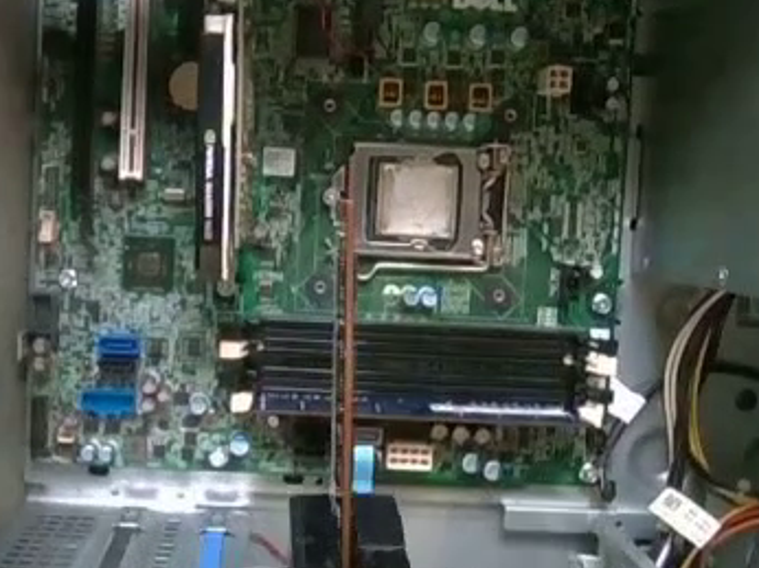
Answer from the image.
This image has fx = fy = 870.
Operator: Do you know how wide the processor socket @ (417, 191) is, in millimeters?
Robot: 50mm
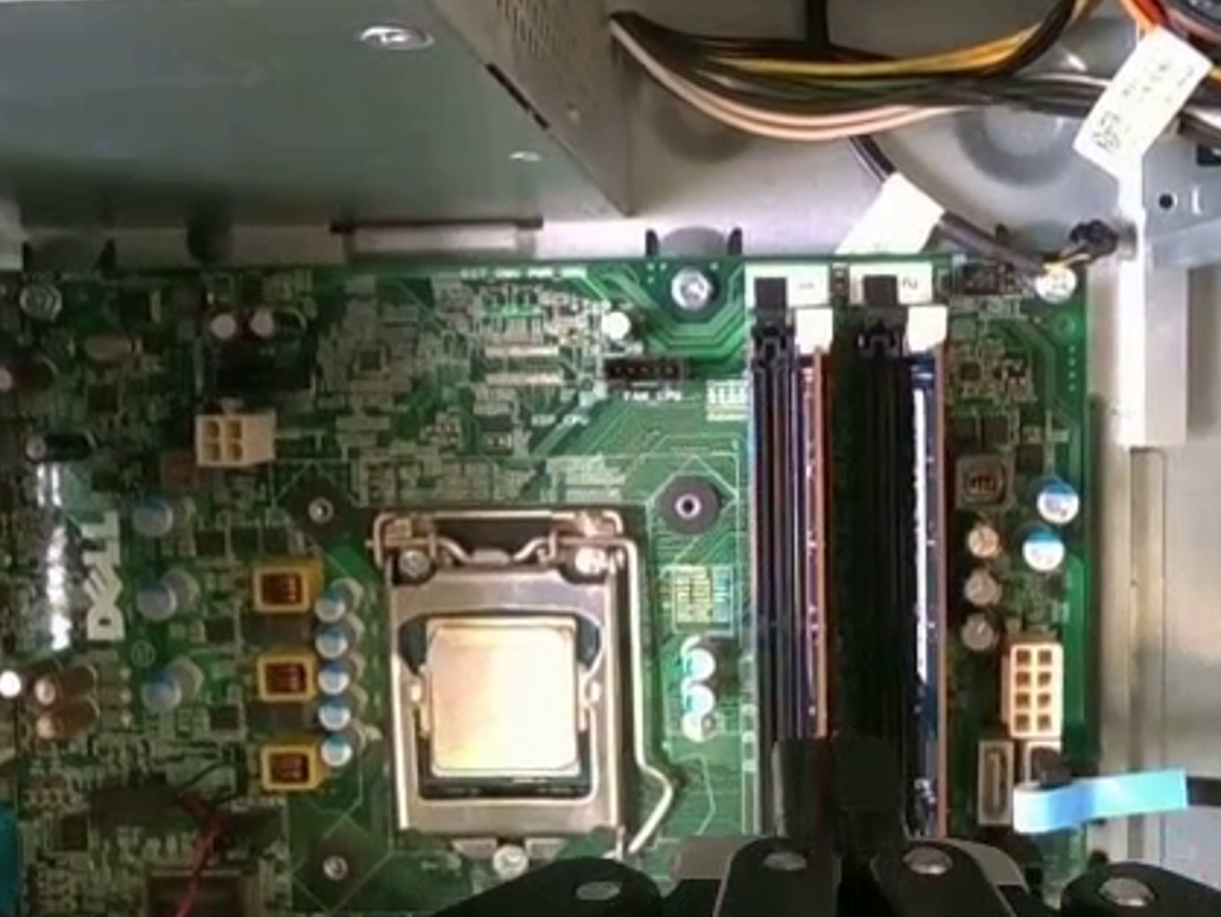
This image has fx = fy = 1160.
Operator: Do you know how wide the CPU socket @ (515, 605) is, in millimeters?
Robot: 48mm
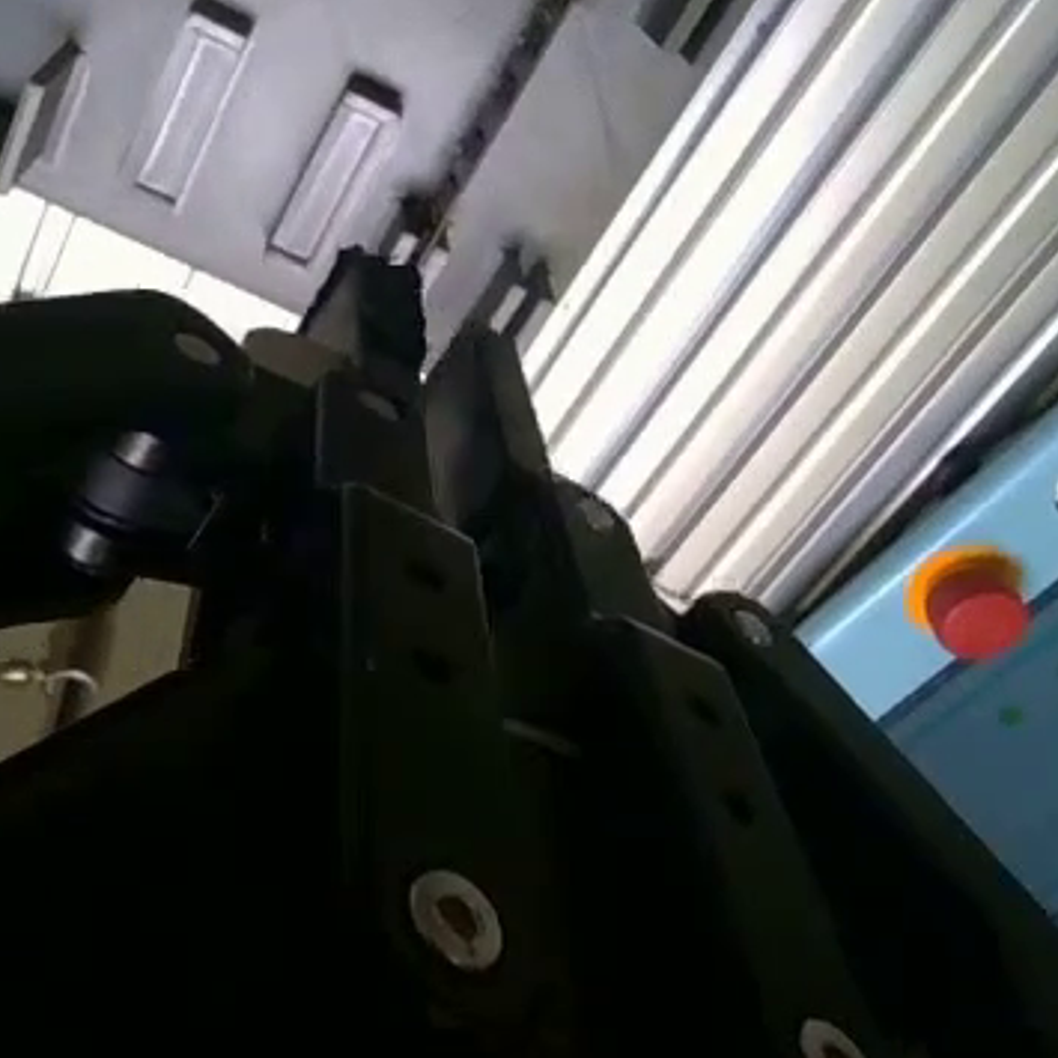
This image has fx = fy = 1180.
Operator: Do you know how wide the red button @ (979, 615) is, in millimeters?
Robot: 28mm
